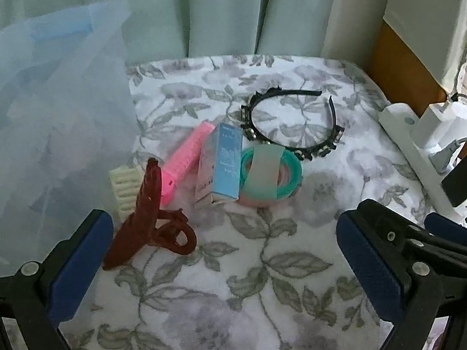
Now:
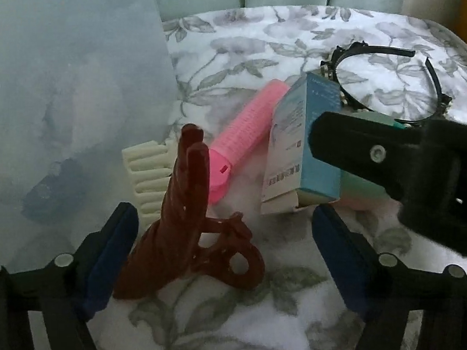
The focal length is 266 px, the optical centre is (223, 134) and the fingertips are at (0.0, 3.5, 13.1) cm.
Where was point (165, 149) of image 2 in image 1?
[134, 170]
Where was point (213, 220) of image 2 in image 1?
[164, 211]
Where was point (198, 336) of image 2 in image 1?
[160, 287]
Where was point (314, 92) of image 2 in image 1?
[224, 135]
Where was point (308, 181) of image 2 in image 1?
[218, 188]
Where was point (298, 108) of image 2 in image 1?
[214, 145]
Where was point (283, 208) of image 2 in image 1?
[205, 204]
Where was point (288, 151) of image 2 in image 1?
[208, 171]
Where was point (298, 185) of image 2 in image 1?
[212, 190]
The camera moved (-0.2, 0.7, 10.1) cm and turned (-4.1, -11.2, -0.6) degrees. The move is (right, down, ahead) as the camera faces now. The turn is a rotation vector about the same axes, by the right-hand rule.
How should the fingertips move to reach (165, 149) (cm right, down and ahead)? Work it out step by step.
In image 1: (134, 170)
Lens distortion: too large to triangulate
Depth by eye ≈ 14.8 cm
Right of the camera = (x - centre x) · depth / focal length = (165 - 223) · 14.8 / 266 = -3.2 cm
Down from the camera = (y - centre y) · depth / focal length = (149 - 134) · 14.8 / 266 = 0.8 cm
From the fingertips = (right, down, depth) - fingertips = (-3.2, 0.8, 14.8) - (0.0, 3.5, 13.1) = (-3.2, -2.7, 1.7) cm
If I closed now, would that point be between the fingertips? no
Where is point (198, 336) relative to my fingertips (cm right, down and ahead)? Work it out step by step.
In image 1: (160, 287)
Lens distortion: too large to triangulate
Depth by eye ≈ 11.5 cm
Right of the camera ≈ -1.4 cm
Down from the camera ≈ 11.2 cm
From the fingertips = (right, down, depth) - fingertips = (-1.4, 11.2, 11.5) - (0.0, 3.5, 13.1) = (-1.4, 7.7, -1.6) cm
If I closed now, would that point be between the fingertips? no
